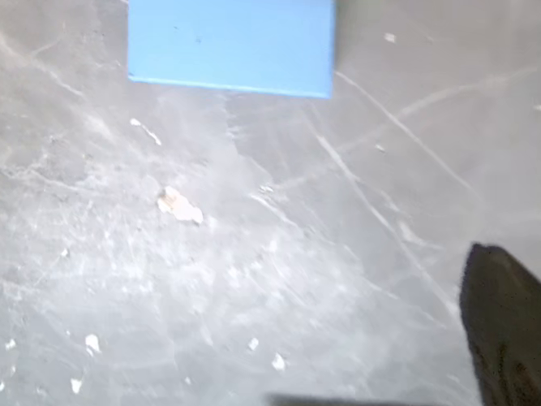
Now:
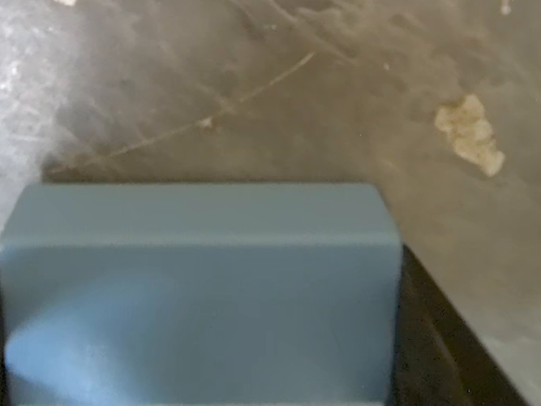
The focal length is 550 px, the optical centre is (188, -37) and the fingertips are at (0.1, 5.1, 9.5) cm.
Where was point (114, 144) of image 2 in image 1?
[32, 280]
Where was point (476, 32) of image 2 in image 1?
[152, 158]
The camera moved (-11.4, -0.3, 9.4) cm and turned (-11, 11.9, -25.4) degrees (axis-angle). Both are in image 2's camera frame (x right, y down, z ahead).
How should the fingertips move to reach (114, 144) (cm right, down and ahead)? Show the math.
Same point in image 1: (32, 280)
Lens distortion: small
Without the rotation = (32, 280) rotated by (11, -11.9, 25.4) degrees = (-186, 58)
Shift in x = -186 - 114 = -300 px
Pixels from centre = -186 - 188 = -374 px
Depth = (focal length * move right - pixels from centre * move ahead) / shift = (550 * (-11.4) - (-374) * 9.4) / (-300) = (-6270 - (-3515.6)) / (-300) = -2754.4 / (-300) = 9.2 cm
Right of the camera ~ -1.2 cm
Down from the camera ~ 2.8 cm
Offset = (right, down, depth) - fingertips = (-1.2, 2.8, 9.2) - (0.1, 5.1, 9.5) = (-1.3, -2.3, -0.3) cm
Between the fingers? no
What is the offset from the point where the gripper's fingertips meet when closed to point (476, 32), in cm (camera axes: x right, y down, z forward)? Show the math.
Same point in image 1: (152, 158)
Lens distortion: small
Without the rotation = (152, 158) rotated by (11, -11.9, 25.4) degrees = (-17, -4)
Shift in x = -17 - 476 = -493 px
Pixels from centre = -17 - 188 = -205 px
Depth = (focal length * move right - pixels from centre * move ahead) / shift = (550 * (-11.4) - (-205) * 9.4) / (-493) = (-6270 - (-1927)) / (-493) = -4343 / (-493) = 8.8 cm
Right of the camera = (x - centre x) * depth / focal length = (476 - 188) * 8.8 / 550 = 4.6 cm
Down from the camera = (y - centre y) * depth / focal length = (32 - (-37)) * 8.8 / 550 = 1.1 cm
Offset = (right, down, depth) - fingertips = (4.6, 1.1, 8.8) - (0.1, 5.1, 9.5) = (4.5, -4.0, -0.7) cm
Between the fingers? no
